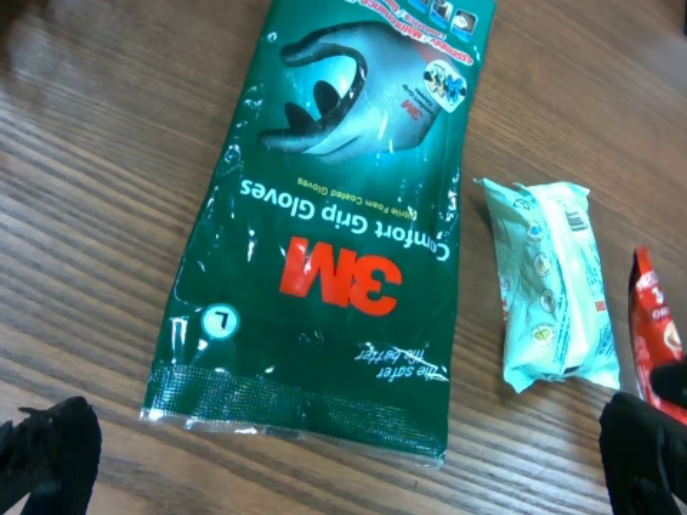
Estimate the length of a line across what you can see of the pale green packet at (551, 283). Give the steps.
Actual span ≈ 10.8 cm
Edges: (541, 186), (562, 379)
Apparent span = √((562 − 541)² + (379 − 186)²) = 194 px
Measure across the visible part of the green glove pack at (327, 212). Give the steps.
Actual span ≈ 13.1 cm
Edges: (208, 194), (458, 232)
Apparent span = √((458 − 208)² + (232 − 194)²) = 253 px
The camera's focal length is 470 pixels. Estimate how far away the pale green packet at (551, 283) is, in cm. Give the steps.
Distance from the camera = focal length × actual span ÷ apparent span = 470 × 10.8 ÷ 194 = 26.2 cm
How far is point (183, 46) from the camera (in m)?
0.24
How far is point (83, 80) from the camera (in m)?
0.22
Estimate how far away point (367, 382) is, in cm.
21.9
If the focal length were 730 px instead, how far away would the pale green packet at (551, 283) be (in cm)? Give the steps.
Distance from the camera = focal length × actual span ÷ apparent span = 730 × 10.8 ÷ 194 = 40.6 cm
